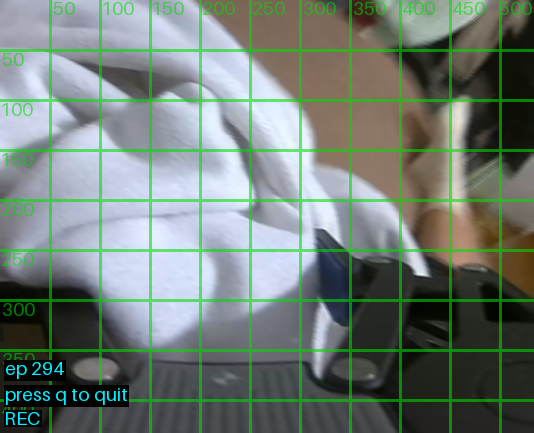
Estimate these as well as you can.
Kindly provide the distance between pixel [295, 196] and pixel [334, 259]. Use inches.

0.8 inches.

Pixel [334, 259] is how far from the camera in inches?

4.8 inches.

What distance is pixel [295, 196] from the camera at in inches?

5.0 inches.

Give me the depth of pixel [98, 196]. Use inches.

3.7 inches.

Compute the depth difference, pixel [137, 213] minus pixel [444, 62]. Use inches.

-59.0 inches.

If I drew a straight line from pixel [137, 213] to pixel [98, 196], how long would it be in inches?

0.4 inches.

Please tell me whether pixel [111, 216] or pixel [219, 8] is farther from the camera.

Pixel [219, 8].

